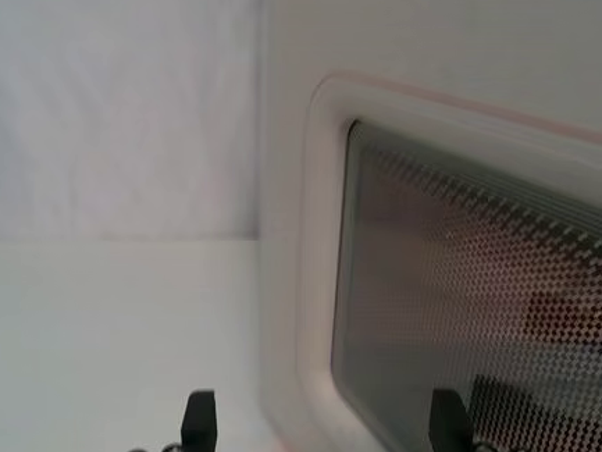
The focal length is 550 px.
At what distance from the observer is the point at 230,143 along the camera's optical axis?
53.9cm

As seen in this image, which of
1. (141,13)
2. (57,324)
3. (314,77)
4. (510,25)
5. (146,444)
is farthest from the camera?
(141,13)

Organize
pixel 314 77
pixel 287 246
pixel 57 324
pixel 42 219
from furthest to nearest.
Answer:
pixel 42 219 > pixel 57 324 > pixel 287 246 > pixel 314 77

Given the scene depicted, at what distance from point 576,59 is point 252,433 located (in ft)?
0.902

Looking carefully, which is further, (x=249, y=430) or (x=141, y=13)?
(x=141, y=13)

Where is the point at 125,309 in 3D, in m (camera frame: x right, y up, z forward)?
(-0.141, -0.067, 0.443)

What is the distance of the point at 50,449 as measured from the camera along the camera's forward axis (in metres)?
0.311

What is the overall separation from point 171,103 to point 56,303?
20.7 centimetres

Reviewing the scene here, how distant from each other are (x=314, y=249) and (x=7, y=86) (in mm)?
389

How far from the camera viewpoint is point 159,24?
0.485m

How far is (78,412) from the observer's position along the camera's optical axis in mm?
339

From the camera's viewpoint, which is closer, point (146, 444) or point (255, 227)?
point (146, 444)

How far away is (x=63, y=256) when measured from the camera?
1.705 ft

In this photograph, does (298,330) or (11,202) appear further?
(11,202)

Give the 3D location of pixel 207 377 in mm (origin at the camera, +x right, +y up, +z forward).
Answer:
(-63, -102, 372)

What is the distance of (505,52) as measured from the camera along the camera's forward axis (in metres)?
0.131

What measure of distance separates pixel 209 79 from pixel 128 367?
0.271m

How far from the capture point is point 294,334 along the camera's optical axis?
10.74 inches

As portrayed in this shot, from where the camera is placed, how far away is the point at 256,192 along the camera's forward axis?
1.849 feet

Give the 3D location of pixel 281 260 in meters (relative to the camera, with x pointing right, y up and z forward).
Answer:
(-0.009, -0.016, 0.260)

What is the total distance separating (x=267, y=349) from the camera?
292 mm

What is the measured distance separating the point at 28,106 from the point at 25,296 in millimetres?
177

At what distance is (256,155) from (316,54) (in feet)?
1.118
